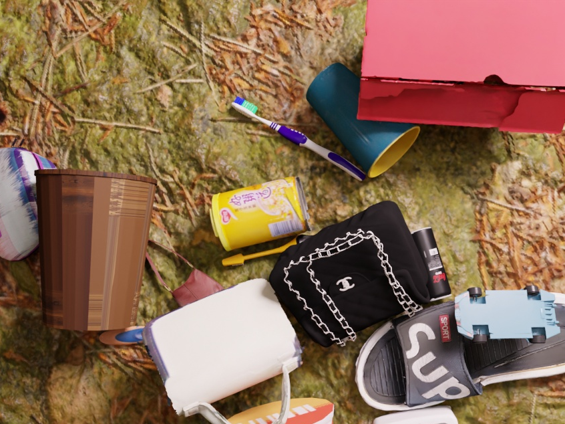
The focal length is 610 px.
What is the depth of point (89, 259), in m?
0.628
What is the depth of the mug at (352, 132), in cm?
70.1
